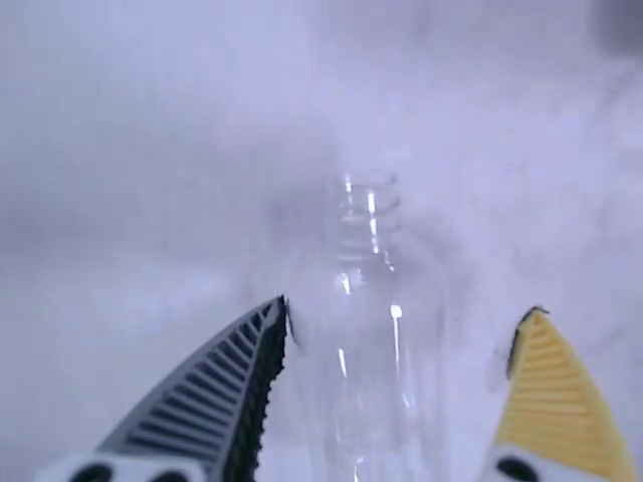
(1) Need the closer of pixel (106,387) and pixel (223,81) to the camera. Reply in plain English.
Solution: Between pixel (106,387) and pixel (223,81), the one that comes first in depth is pixel (223,81).
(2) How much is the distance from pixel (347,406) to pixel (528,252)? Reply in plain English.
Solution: The segment joining pixel (347,406) and pixel (528,252) has a length of 75 millimeters.
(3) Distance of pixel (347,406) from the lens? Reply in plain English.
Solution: Relative to the camera, pixel (347,406) sits at a depth of 149 millimeters.
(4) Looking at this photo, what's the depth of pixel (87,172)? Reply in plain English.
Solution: The distance between the lens and pixel (87,172) is 127 millimeters.
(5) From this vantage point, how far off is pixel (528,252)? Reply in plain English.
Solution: The depth at pixel (528,252) is 137 millimeters.
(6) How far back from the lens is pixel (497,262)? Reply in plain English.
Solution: Pixel (497,262) sits 138 millimeters from the camera.
